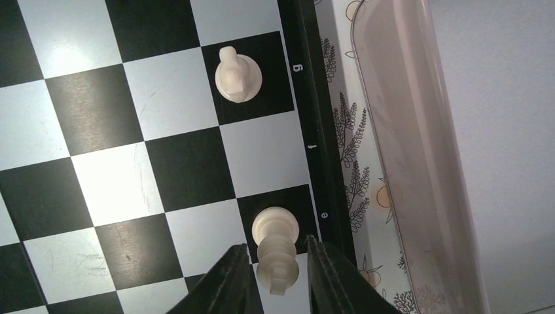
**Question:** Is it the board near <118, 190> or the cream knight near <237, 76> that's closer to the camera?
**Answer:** the cream knight

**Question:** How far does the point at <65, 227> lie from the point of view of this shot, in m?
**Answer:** approximately 0.121 m

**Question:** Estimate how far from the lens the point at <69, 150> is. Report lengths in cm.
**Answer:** approximately 11.5 cm

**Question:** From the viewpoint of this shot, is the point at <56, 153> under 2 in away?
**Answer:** nope

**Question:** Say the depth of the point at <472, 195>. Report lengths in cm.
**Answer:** approximately 14.3 cm

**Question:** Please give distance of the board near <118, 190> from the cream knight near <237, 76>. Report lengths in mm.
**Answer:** approximately 76 mm

